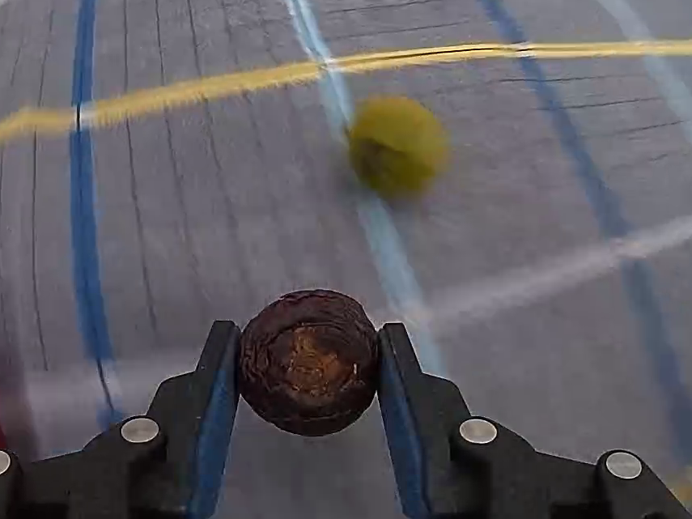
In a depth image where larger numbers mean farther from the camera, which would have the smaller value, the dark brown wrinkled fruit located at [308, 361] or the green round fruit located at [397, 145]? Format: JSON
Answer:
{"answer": "the dark brown wrinkled fruit"}
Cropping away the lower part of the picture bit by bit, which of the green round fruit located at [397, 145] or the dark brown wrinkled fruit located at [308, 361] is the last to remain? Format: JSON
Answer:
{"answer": "the green round fruit"}
